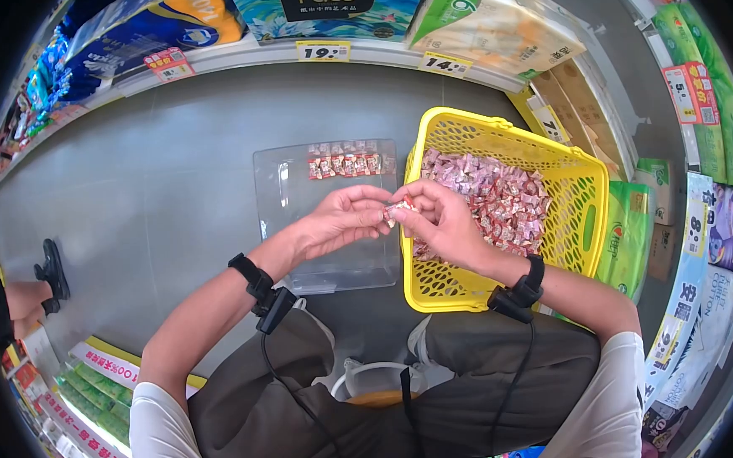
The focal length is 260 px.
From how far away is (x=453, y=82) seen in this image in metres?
0.549

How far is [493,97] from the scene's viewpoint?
556mm

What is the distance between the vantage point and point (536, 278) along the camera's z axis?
25.8 cm

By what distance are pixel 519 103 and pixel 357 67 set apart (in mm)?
414

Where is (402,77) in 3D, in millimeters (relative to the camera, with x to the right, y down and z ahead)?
(82, -359, 534)

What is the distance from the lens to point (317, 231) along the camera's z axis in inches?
13.09

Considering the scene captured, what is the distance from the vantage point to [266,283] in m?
0.300

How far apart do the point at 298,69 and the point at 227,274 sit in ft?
1.511

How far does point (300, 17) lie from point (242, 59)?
175 mm

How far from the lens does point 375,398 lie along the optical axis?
0.493 m

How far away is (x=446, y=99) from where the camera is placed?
0.562 meters

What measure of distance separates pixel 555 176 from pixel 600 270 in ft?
0.854

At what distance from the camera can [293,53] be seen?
397mm

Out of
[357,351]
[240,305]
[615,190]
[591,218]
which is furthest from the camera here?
[357,351]

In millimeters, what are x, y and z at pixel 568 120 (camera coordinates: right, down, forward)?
(445, -246, 403)

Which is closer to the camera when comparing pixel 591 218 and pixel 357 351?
pixel 591 218

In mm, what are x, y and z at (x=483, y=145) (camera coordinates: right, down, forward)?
(270, -196, 535)

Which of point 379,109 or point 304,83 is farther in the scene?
point 379,109

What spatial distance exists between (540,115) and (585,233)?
29.4cm

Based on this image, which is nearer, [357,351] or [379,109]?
[379,109]

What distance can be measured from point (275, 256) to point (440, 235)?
0.205m

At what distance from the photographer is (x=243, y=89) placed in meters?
0.481

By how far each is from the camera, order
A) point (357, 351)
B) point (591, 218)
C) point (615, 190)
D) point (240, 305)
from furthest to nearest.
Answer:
point (357, 351)
point (591, 218)
point (615, 190)
point (240, 305)
